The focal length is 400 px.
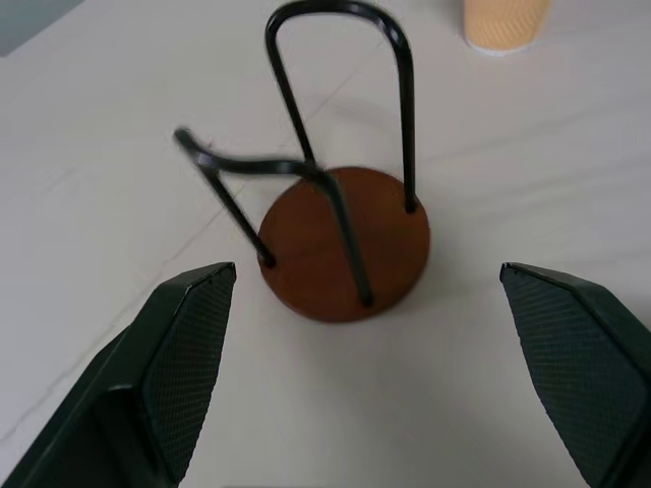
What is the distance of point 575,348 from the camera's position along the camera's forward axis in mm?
74

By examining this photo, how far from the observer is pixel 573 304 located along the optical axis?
0.245 feet

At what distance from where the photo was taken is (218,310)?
0.091 metres

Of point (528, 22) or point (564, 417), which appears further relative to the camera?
point (528, 22)

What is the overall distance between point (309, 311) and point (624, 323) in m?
0.173

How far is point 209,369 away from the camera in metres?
0.083

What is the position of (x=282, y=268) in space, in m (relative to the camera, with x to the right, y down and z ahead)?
(-0.027, 0.015, 0.248)

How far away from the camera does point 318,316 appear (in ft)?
0.743

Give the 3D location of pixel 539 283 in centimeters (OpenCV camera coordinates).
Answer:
(4.7, 0.8, 8.8)

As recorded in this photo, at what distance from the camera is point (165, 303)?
73 mm

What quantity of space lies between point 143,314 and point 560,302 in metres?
0.079

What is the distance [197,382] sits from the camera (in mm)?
76

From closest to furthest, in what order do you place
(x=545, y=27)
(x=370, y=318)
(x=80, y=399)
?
(x=80, y=399) → (x=370, y=318) → (x=545, y=27)

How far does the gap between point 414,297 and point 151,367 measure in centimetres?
18.4

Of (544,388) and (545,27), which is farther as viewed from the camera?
(545,27)

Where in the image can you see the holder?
[346,245]

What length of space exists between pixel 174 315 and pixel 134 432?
0.019 meters

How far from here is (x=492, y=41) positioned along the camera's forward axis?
0.298 meters
